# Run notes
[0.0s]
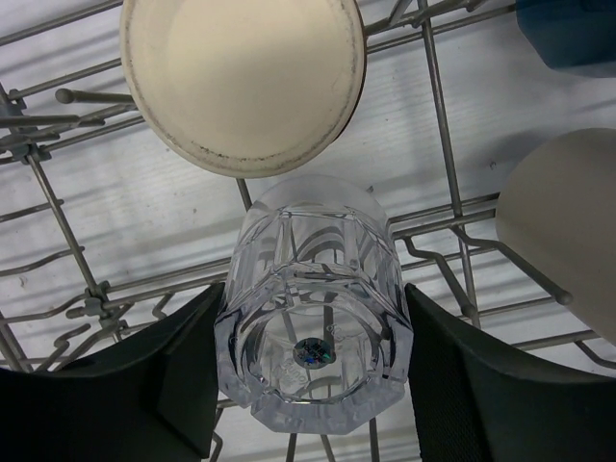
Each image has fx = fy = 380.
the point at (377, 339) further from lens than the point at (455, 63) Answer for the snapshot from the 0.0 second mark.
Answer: No.
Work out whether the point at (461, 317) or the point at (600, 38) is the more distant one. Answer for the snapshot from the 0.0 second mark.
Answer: point at (461, 317)
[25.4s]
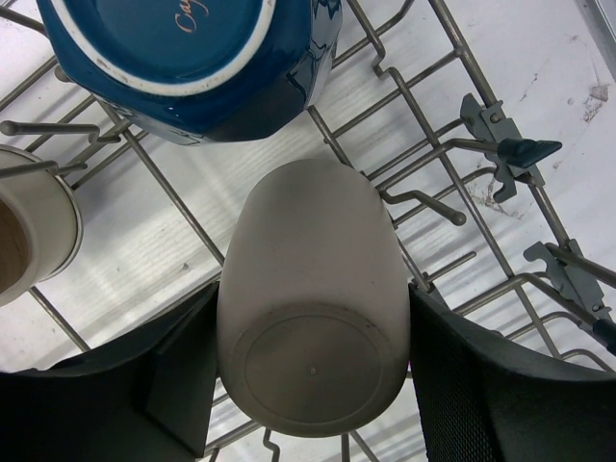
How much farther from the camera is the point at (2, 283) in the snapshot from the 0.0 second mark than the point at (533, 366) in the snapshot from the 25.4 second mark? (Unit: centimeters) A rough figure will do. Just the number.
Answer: 20
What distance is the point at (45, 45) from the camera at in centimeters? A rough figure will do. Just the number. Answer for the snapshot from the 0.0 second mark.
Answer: 22
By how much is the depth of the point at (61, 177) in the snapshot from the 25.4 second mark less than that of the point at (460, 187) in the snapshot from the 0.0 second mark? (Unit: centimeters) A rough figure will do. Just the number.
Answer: 4
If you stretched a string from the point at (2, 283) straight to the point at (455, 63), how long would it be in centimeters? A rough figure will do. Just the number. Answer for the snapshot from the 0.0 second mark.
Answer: 34
